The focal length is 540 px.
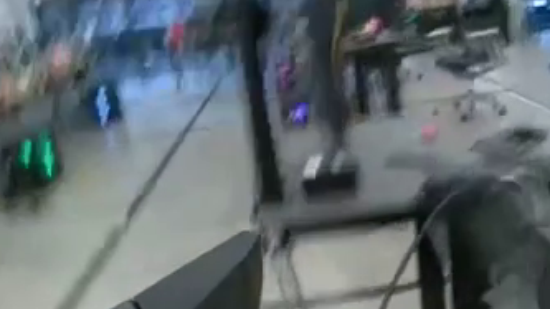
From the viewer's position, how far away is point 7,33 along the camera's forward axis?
4.562 metres

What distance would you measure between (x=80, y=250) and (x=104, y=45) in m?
2.224

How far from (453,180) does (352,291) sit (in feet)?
5.599

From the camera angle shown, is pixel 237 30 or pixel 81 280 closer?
pixel 237 30

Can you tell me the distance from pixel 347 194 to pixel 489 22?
144.57 inches

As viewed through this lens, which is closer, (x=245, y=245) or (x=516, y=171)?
(x=245, y=245)

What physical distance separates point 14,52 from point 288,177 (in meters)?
4.225

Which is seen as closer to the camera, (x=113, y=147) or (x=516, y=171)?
(x=516, y=171)

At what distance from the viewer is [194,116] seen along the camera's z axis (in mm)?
5353

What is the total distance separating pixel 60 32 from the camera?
478.7 cm

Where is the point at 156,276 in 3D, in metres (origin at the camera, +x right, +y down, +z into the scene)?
(-0.592, 0.622, 2.820)

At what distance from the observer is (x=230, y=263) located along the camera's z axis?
0.297 feet

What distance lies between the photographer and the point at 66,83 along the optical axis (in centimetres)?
488.6

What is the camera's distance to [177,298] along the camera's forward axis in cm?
7.7

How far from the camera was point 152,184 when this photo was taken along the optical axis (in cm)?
417.5

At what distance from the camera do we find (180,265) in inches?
113.49

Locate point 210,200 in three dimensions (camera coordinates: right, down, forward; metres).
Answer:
(-0.410, 0.305, 3.622)

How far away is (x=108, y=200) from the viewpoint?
13.046 ft

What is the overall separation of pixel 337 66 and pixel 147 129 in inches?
184.20

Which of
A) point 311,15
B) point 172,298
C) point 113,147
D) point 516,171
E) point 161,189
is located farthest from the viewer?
point 113,147

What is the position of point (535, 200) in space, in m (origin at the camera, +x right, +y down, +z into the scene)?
(0.286, 0.051, 0.553)

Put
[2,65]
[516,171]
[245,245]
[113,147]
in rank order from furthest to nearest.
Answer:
[113,147], [2,65], [516,171], [245,245]

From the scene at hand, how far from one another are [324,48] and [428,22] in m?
3.234
